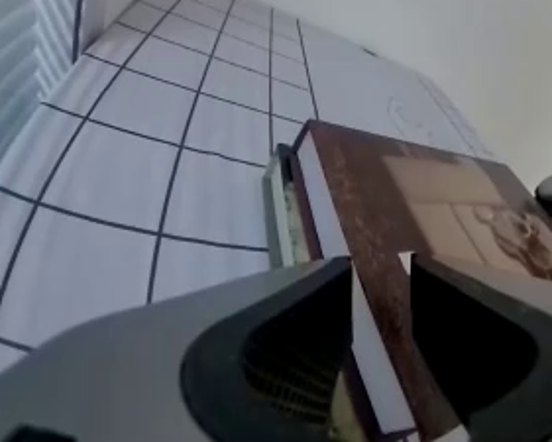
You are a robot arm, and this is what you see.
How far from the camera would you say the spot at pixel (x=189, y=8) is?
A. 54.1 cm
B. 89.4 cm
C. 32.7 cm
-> C.
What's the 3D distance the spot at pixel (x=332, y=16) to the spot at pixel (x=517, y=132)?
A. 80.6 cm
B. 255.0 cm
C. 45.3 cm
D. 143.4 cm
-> A.
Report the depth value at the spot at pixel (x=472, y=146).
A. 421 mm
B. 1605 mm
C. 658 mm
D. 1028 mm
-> A.
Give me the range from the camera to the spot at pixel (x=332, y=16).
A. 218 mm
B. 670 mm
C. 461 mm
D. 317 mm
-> C.
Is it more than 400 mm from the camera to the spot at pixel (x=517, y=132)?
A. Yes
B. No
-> A.
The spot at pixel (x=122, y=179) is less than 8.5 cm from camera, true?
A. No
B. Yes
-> A.
